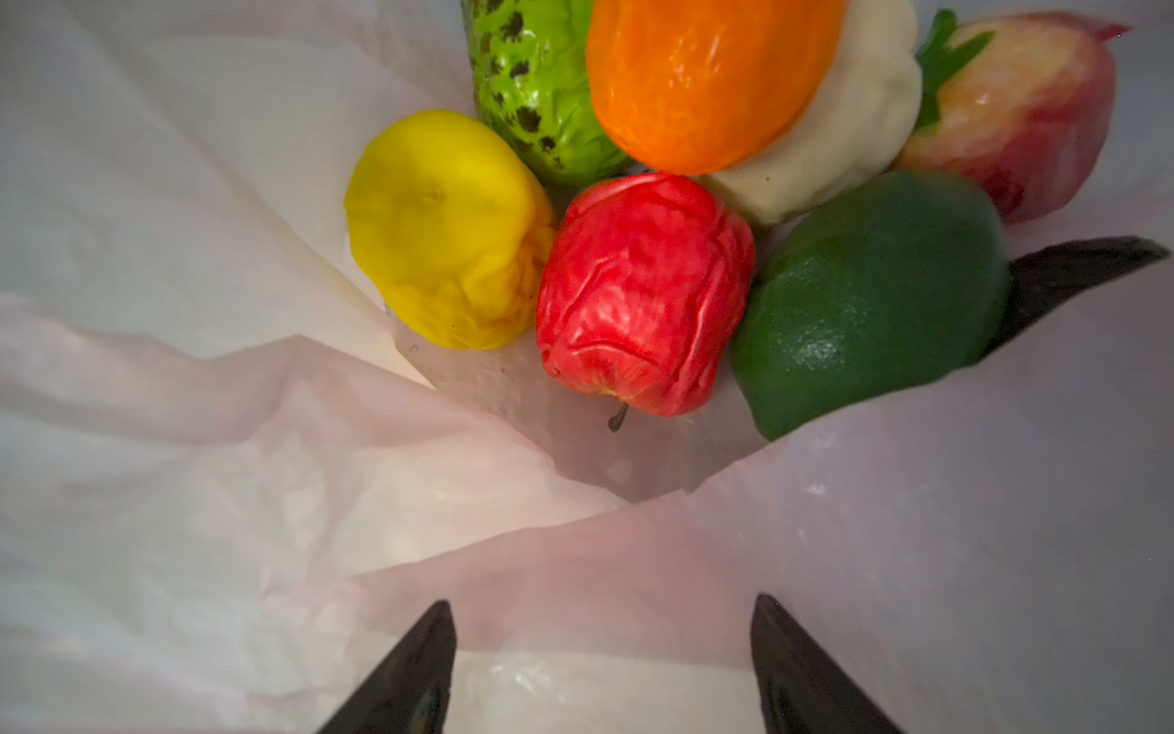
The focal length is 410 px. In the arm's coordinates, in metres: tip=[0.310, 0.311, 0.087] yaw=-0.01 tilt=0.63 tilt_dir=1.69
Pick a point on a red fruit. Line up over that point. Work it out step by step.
Red fruit: pixel (650, 268)
Spot straight below the gripper: (609, 548)
Gap right in the picture ≈ 0.016 m
Gap up in the picture ≈ 0.084 m
Picture right, in the arm's axes = (cos(yaw), sin(yaw)) = (cos(-0.01), sin(-0.01)) = (1.000, -0.010)
Picture up, in the arm's axes = (-sin(yaw), cos(yaw)) = (0.010, 1.000)
Move = gap right · picture right + gap up · picture up = 0.016 · (1.000, -0.010) + 0.084 · (0.010, 1.000) = (0.017, 0.084) m
New position = tip + move = (0.310, 0.311) + (0.017, 0.084) = (0.327, 0.395) m
Length of the move = √(0.017² + 0.084²) = 0.086 m
Lined up before the move (within 0.02 m)? 0.086 ≥ 0.02, so no
